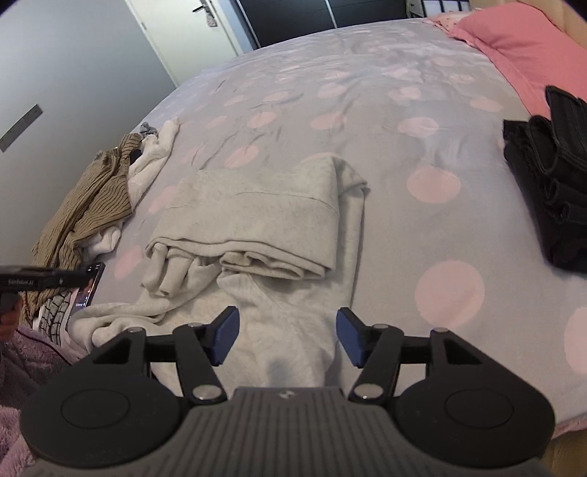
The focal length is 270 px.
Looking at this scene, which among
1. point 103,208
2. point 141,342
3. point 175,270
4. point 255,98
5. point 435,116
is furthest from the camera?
point 255,98

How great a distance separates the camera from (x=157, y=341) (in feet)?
0.263

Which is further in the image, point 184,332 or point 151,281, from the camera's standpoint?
point 151,281

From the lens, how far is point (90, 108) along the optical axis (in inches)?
60.10

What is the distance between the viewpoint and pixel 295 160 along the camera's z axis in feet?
1.427

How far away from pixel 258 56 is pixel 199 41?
4.902 ft

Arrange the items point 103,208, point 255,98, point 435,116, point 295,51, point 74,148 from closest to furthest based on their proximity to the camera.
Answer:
point 435,116 → point 103,208 → point 255,98 → point 295,51 → point 74,148

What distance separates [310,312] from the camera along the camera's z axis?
0.244 metres

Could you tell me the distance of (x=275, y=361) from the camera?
22.1 centimetres

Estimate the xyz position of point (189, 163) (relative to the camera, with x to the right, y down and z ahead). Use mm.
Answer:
(-223, -187, 571)

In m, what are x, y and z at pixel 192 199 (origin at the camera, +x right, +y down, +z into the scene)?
(-0.139, -0.068, 0.376)

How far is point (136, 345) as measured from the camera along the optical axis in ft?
0.230

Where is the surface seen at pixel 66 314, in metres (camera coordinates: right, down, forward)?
(-0.468, 0.143, 0.426)

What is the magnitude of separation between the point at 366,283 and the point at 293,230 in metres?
0.090

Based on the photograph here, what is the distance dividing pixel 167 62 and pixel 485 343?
322.2cm

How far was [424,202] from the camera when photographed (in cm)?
30.0

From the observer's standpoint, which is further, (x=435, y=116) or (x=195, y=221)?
(x=435, y=116)

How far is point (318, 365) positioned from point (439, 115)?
17.80 inches

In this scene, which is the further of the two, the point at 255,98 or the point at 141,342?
the point at 255,98

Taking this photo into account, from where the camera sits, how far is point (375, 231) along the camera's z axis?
0.301 m

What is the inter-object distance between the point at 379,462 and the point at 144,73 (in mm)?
2968

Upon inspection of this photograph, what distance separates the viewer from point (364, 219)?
317 mm

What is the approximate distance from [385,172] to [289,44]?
1284mm
